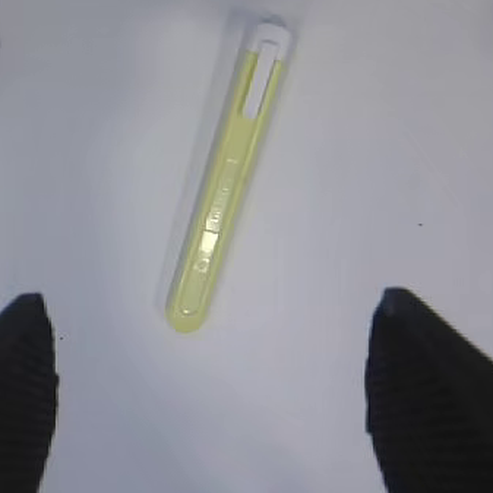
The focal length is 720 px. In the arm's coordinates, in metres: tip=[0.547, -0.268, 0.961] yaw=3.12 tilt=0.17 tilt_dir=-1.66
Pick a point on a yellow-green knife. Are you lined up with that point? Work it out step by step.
Yellow-green knife: pixel (228, 174)
Where the gripper would land: (193, 118)
Offset right in the picture: about 0.014 m
Offset up in the picture: about -0.021 m
Picture right, in the arm's axes = (cos(yaw), sin(yaw)) = (cos(3.12), sin(3.12)) = (-1.000, 0.022)
Picture up, in the arm's axes = (-sin(yaw), cos(yaw)) = (-0.022, -1.000)
Move = offset right * picture right + offset up * picture up = 0.014 * (-1.000, 0.022) + (-0.021) * (-0.022, -1.000) = (-0.014, 0.021) m
Goal = tip + move = (0.547, -0.268) + (-0.014, 0.021) = (0.533, -0.247) m
Distance to move = sqrt((-0.014)^2 + 0.021^2) = 0.025 m
Lined up (within 0.02 m)? 0.025 >= 0.02, so no
